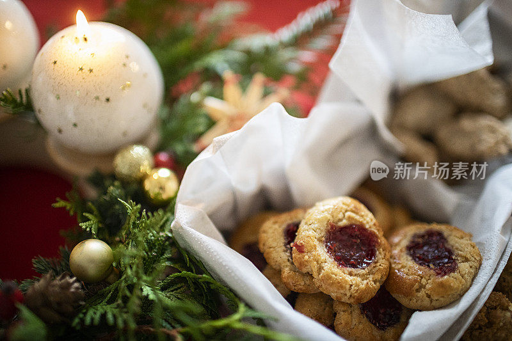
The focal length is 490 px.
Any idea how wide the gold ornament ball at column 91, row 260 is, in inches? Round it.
Close to 1 in.
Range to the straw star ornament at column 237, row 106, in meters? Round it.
The straw star ornament at column 237, row 106 sits about 0.36 m away.
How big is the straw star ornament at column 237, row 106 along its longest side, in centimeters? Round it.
Estimated 8 cm.
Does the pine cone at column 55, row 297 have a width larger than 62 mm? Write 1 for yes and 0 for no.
0
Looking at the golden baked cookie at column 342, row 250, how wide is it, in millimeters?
Roughly 47 mm.
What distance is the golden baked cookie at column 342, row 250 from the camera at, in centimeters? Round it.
The camera is 26 cm from the golden baked cookie at column 342, row 250.
